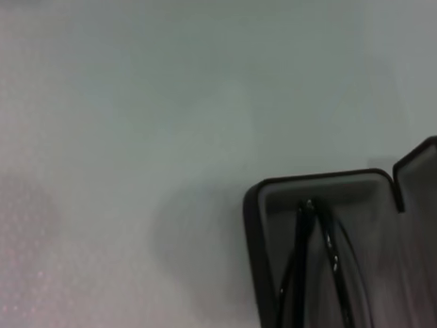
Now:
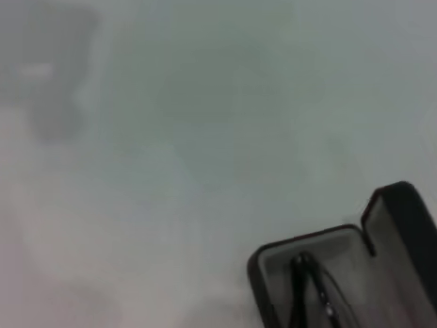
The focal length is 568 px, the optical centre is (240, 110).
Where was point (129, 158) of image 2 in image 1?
[119, 59]
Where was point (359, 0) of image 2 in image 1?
out of view
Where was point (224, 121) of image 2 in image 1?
[245, 30]
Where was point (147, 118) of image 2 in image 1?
[149, 11]
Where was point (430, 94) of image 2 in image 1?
out of view
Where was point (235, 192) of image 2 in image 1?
[245, 120]
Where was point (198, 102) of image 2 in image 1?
[216, 2]
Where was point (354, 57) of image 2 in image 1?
out of view
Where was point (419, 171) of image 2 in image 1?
out of view
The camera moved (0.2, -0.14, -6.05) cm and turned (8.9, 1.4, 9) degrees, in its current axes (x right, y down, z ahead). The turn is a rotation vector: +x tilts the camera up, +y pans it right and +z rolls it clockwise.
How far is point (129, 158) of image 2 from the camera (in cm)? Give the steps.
Match in image 1: (119, 59)
Lens distortion: small
Without the rotation = (119, 59) rotated by (-8.9, -1.4, -9) degrees = (105, 168)
Parallax in x = 105 - 129 = -24 px
Pixels from centre = 105 - 240 = -135 px
Depth = (focal length * move right - pixels from centre * move ahead) / parallax = (568 * 0.2 - (-135) * (-6.05)) / (-24) = (113.6 - 816.75) / (-24) = -703.15 / (-24) = 29.3 cm
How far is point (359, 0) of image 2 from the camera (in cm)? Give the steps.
Match in image 1: out of view, so can't triangulate
Depth by eye ~ 41.8 cm
